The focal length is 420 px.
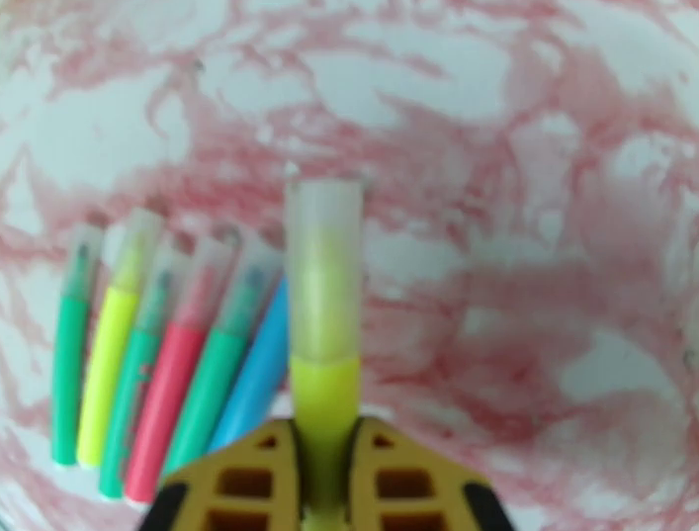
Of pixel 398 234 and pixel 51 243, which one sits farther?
pixel 51 243

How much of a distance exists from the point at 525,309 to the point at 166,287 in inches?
5.48

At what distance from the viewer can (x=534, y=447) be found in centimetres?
13.8

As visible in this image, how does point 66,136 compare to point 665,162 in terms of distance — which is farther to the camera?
point 66,136

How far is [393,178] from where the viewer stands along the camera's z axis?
0.152 metres

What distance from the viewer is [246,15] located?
16.7 centimetres

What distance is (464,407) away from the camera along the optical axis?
0.143 metres

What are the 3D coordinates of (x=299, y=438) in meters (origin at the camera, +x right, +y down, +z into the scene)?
(-0.010, 0.037, 0.081)

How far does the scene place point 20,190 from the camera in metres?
0.183

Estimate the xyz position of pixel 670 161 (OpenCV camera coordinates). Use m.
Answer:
(0.146, -0.043, 0.135)

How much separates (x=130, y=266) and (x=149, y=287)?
0.014m

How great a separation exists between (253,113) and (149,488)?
0.172 metres

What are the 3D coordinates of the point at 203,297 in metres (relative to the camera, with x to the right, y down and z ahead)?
(-0.055, 0.012, 0.149)

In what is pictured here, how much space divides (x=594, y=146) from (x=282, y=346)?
0.147 metres

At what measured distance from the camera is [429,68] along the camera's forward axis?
15.3 centimetres

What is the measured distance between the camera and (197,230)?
0.532 feet

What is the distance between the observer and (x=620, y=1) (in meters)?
0.141

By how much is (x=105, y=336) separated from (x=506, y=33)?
8.61 inches

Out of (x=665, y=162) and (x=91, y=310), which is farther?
(x=91, y=310)

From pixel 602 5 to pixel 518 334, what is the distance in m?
0.168

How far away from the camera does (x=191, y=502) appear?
56 mm
